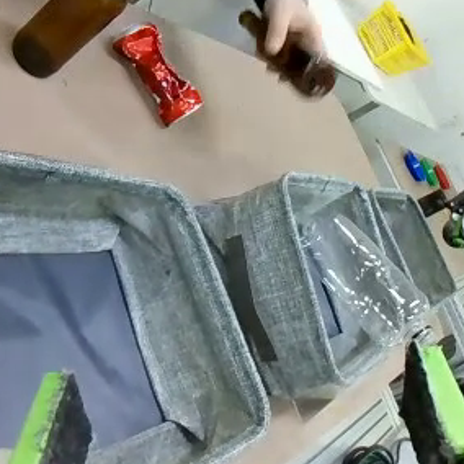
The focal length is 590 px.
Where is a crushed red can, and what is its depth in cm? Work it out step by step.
Pixel: (139, 44)
Endpoints: (129, 29), (186, 115)
Apparent size = √((186 − 129)² + (115 − 29)²) = 103 px
Real size ≈ 11.9 cm
Depth = focal length × real size ÷ apparent size = 590 × 11.9 ÷ 103 = 68.2 cm
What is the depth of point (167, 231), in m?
0.506
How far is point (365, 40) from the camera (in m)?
2.390
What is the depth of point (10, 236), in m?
0.419
